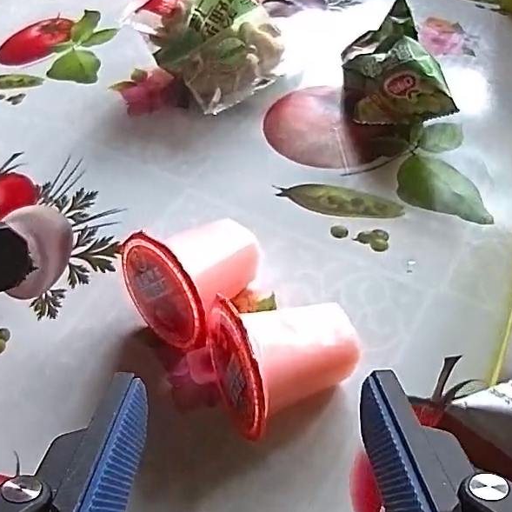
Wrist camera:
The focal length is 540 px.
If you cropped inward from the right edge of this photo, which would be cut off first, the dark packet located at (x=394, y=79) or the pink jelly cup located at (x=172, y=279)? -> the dark packet
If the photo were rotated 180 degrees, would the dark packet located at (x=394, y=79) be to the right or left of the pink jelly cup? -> left
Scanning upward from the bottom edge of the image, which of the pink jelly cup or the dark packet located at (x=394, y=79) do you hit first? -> the pink jelly cup
